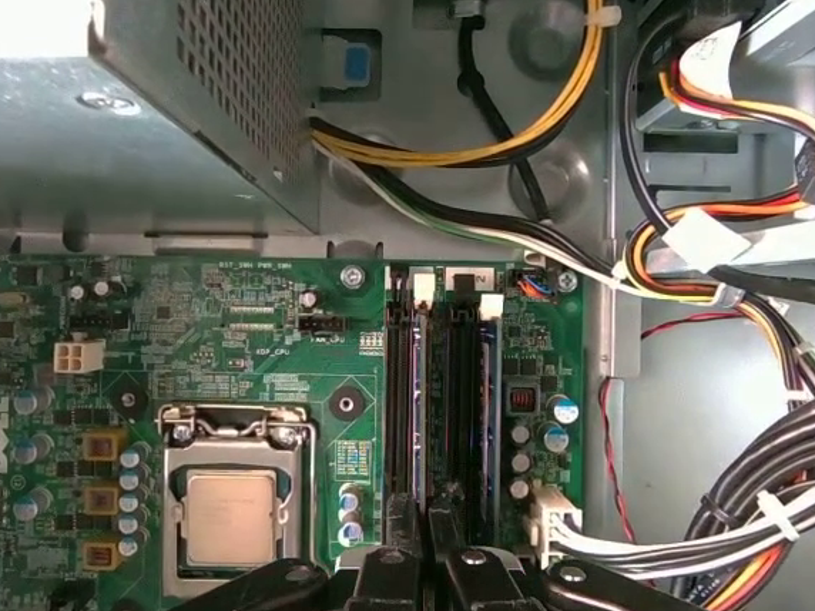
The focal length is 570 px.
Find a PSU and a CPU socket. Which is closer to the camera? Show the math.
PSU: pixel (205, 64), depth ≈ 8.0 cm
CPU socket: pixel (234, 506), depth ≈ 18.7 cm
Depths: 8.0 < 18.7
Closer to the camera: PSU
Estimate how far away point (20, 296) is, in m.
0.192
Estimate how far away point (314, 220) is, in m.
0.191
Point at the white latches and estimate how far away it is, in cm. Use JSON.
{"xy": [425, 286], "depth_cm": 17.4}
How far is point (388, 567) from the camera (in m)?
0.104
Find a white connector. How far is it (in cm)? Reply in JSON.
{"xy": [549, 512], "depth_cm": 16.9}
